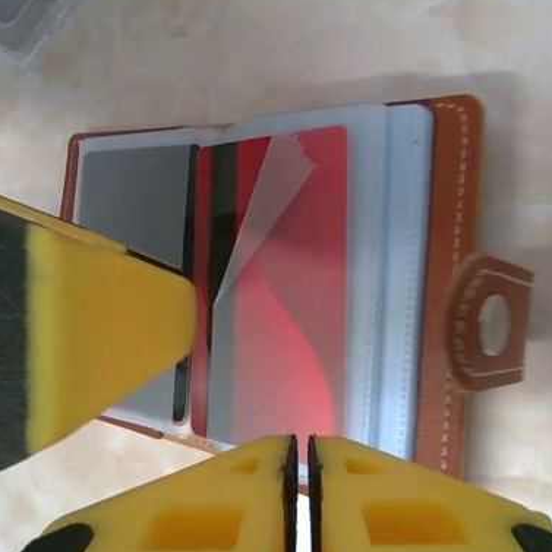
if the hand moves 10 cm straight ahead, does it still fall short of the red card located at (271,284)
No.
